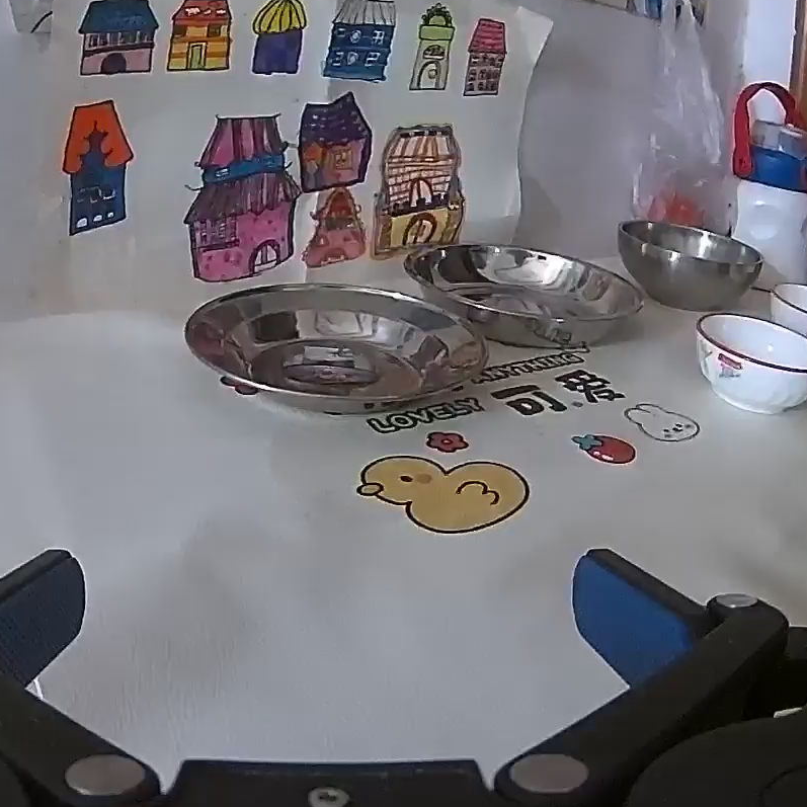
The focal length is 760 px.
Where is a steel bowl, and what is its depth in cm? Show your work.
Pixel: (311, 346)
Opposite edges: (187, 344), (486, 353)
Span in the image = √((486 - 187)² + (353 - 344)²) = 299 px
Physical span ≈ 15.9 cm
Distance = focal length · physical span / span in the image = 760 · 15.9 / 299 = 40.4 cm
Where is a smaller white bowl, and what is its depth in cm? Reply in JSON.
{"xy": [761, 365], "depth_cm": 37.7}
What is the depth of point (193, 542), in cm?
27.3
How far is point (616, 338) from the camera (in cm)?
49.7
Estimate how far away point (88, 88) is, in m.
0.42
